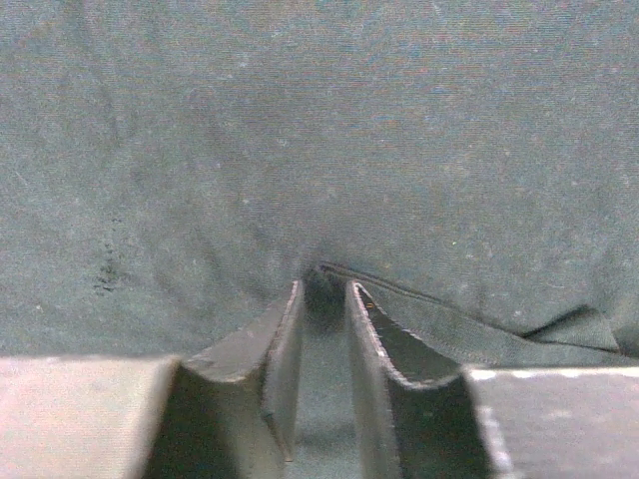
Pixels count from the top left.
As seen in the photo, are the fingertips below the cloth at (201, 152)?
yes
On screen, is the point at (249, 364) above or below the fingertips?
below
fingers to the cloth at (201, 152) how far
6.8 centimeters
